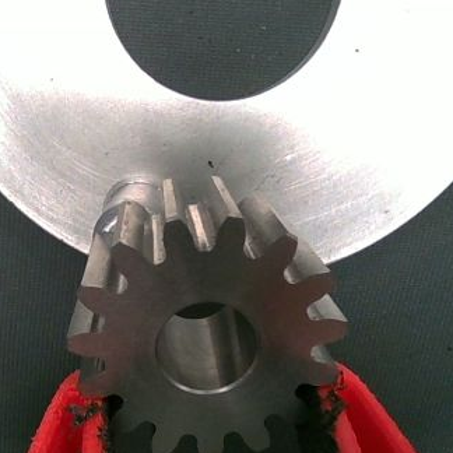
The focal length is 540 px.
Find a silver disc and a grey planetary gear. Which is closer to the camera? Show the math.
Silver disc: at (353, 143), depth ≈ 12.0 cm
Grey planetary gear: at (256, 325), depth ≈ 7.7 cm
Compare the depths: 7.7 < 12.0
Closer: grey planetary gear
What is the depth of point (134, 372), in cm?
7.9
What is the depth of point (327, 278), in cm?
7.4
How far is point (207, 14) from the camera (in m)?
0.117
